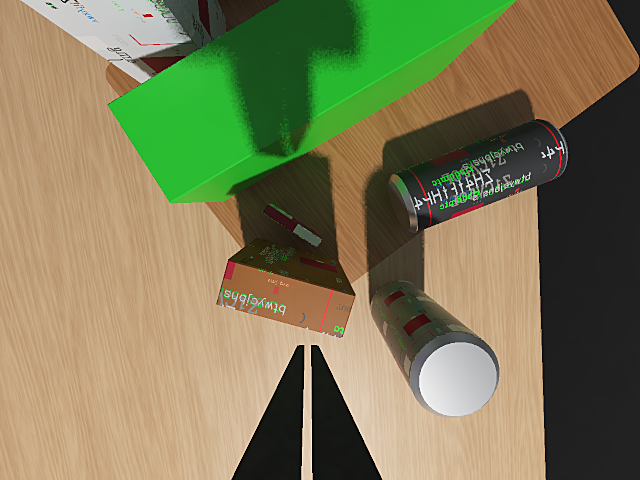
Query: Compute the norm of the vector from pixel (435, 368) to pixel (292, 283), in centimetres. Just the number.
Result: 10
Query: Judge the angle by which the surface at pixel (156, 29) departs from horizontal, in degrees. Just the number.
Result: 90
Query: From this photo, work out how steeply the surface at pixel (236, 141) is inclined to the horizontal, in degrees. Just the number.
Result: 0
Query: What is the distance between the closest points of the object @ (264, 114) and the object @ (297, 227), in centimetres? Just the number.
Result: 2
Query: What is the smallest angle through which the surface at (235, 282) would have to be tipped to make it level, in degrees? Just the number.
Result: 0
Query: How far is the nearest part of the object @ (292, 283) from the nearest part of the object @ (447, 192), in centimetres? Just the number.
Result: 6
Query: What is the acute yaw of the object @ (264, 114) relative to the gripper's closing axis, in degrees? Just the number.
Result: 31
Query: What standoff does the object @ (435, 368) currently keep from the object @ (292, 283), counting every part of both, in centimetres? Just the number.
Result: 4
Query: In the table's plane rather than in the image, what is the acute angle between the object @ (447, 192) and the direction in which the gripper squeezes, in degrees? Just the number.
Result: 22
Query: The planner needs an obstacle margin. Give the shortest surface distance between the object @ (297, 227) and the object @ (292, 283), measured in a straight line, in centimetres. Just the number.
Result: 1
